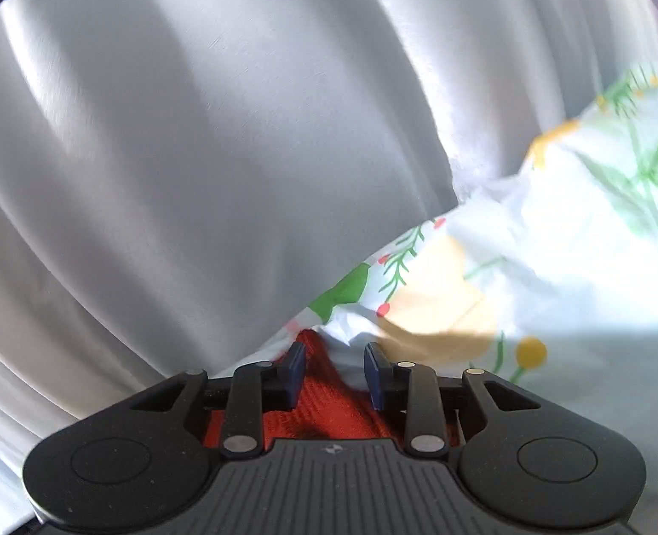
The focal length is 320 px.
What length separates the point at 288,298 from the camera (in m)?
0.256

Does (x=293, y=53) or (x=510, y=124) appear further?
(x=510, y=124)

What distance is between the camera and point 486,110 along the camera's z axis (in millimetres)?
192

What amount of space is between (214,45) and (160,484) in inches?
8.17

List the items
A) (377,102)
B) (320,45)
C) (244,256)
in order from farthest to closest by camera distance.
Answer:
1. (244,256)
2. (377,102)
3. (320,45)

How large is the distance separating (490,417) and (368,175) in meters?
0.185

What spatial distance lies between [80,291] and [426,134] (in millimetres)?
301

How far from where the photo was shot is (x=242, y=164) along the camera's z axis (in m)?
0.197

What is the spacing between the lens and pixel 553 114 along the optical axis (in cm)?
19.1

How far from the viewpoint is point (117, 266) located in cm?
21.0

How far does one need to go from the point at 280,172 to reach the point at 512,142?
0.577ft

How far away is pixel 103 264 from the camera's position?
20.5cm

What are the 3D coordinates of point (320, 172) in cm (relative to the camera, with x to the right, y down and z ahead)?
(-0.6, -6.4, 21.0)

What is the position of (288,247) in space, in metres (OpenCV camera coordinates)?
(-0.030, -0.015, 0.235)

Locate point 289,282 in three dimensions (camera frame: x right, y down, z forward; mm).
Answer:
(-31, 12, 250)

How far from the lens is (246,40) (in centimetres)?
15.2

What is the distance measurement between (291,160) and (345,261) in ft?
0.292

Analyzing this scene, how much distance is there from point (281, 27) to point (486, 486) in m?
0.221

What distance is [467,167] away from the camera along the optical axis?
0.216 m

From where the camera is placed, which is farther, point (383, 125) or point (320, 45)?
point (383, 125)

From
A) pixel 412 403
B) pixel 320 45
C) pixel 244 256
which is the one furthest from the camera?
pixel 244 256

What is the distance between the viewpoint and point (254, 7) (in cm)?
14.0
